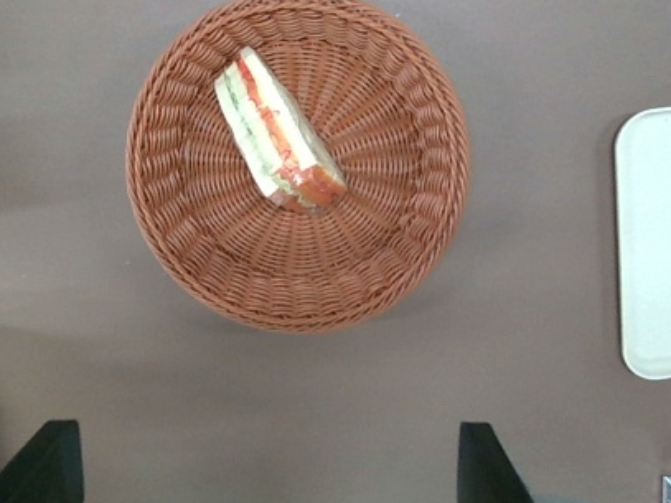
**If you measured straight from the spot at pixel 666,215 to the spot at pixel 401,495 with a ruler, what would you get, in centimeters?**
38.7 cm

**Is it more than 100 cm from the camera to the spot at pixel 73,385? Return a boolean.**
false

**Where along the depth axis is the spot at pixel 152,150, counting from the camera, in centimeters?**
55.1 cm

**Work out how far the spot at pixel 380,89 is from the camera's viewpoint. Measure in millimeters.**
569 mm

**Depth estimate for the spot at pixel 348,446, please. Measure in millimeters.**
667 mm

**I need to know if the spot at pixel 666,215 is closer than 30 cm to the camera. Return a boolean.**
false

